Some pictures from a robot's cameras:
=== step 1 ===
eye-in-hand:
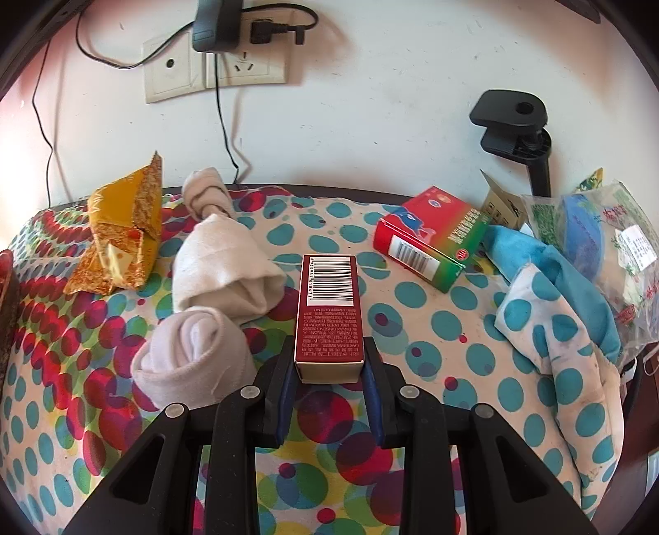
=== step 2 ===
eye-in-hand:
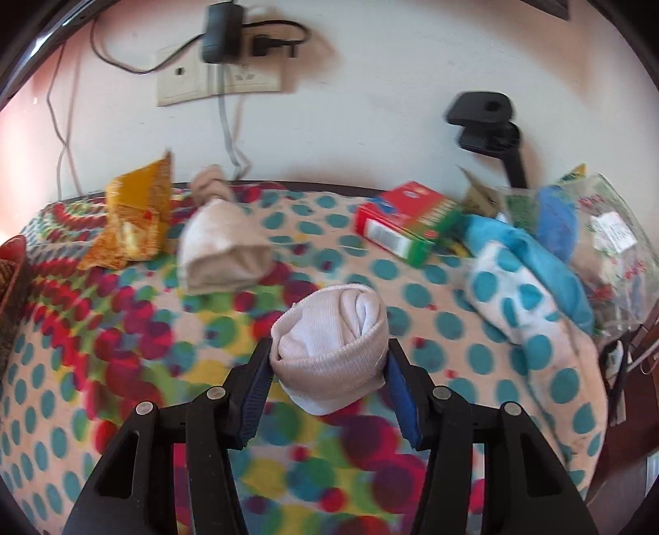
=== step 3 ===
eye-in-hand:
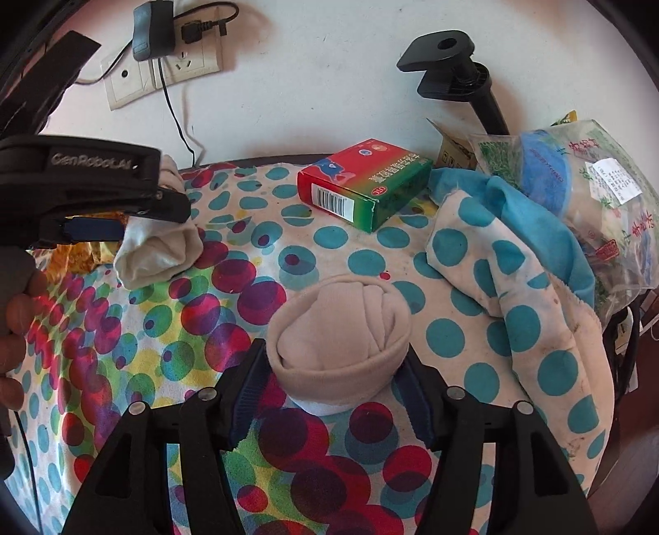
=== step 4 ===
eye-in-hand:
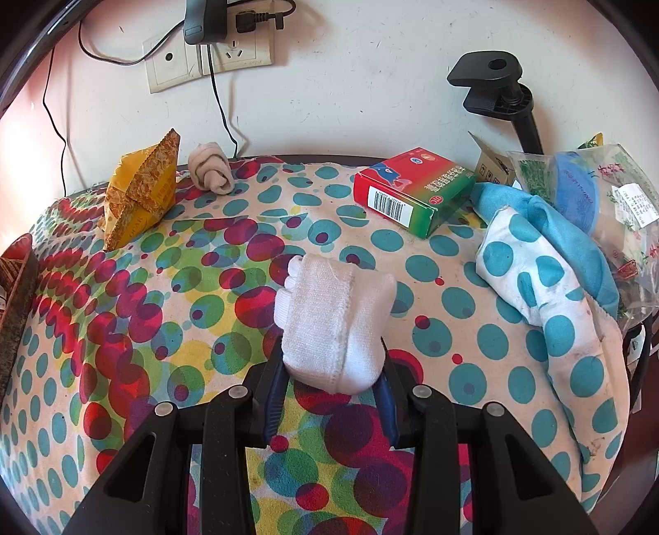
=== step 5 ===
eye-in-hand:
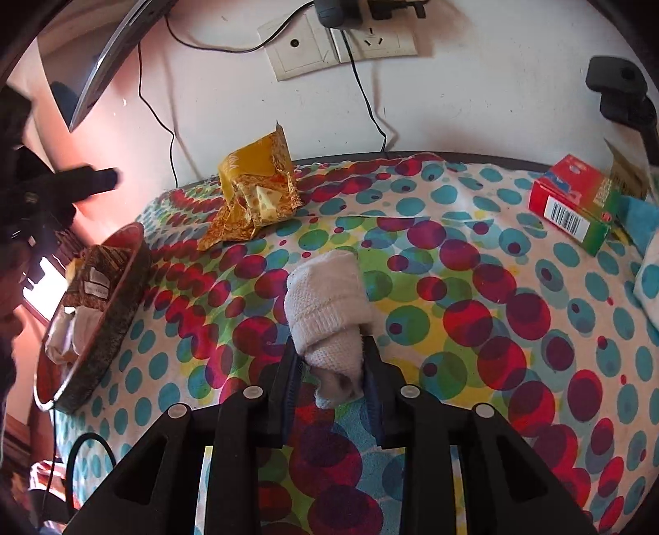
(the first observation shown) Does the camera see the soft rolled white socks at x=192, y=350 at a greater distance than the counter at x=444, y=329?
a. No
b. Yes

a

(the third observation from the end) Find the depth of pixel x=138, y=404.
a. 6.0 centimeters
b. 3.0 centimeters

a

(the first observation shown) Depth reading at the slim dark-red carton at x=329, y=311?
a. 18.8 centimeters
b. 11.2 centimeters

b

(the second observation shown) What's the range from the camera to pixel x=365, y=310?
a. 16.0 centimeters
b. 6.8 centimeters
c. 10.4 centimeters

c

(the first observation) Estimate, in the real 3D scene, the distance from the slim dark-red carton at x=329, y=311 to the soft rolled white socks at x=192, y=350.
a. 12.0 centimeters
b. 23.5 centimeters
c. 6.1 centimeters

c

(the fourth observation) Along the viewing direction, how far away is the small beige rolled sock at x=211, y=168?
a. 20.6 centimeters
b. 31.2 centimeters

a

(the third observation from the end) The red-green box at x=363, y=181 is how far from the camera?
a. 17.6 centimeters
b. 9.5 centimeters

a

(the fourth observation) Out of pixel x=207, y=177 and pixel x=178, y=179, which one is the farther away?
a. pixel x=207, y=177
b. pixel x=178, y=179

b

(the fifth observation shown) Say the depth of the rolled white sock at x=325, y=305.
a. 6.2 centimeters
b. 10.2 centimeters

b

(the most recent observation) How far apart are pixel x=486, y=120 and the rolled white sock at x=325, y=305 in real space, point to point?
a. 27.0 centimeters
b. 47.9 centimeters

a

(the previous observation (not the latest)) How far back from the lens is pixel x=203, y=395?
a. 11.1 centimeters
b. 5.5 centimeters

a

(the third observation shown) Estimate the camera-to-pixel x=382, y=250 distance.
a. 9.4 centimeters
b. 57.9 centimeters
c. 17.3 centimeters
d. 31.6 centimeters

c

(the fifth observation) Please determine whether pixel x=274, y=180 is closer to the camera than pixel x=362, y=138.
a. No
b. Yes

b

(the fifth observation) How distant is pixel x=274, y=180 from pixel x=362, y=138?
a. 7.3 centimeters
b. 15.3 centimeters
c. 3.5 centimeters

b

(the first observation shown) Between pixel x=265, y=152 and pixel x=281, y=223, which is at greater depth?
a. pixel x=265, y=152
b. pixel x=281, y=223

a

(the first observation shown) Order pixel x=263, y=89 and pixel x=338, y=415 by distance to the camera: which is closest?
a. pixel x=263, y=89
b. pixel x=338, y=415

b

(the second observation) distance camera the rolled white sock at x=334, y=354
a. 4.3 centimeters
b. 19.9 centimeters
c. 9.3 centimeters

c

